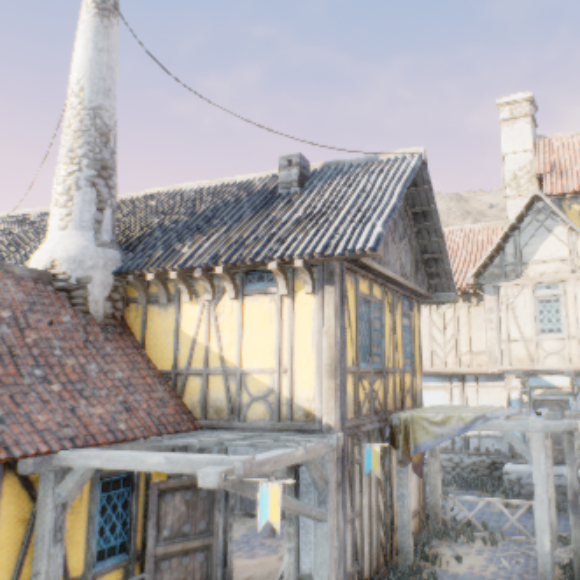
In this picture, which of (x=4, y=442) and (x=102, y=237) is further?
(x=102, y=237)

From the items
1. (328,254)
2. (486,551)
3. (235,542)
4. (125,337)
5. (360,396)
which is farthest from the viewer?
(235,542)

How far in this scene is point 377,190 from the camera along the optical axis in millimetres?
11083

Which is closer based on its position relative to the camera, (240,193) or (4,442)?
(4,442)

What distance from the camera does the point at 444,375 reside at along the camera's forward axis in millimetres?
20979

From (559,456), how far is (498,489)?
2293 mm

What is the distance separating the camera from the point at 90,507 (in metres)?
8.87

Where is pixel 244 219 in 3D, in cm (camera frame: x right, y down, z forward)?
(-89, -148, 1189)

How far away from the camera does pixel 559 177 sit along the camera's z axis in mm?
18399

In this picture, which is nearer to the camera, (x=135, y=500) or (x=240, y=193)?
(x=135, y=500)

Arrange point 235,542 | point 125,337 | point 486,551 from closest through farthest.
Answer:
point 125,337, point 486,551, point 235,542

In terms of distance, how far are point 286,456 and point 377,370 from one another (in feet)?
13.2

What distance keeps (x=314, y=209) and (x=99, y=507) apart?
20.7 feet

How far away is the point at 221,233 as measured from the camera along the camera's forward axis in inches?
453

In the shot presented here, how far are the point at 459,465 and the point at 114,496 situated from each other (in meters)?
14.3

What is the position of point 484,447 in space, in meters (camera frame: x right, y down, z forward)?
(7.12, 5.73, 19.82)

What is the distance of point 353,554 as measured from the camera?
971 cm

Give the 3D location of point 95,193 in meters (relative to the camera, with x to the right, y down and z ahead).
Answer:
(-3.74, -1.92, 11.58)

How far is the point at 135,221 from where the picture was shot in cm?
1380

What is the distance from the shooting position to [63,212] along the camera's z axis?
37.5 feet

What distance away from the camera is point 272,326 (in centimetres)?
1023

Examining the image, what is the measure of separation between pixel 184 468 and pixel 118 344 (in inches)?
182

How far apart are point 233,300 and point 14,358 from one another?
356 cm
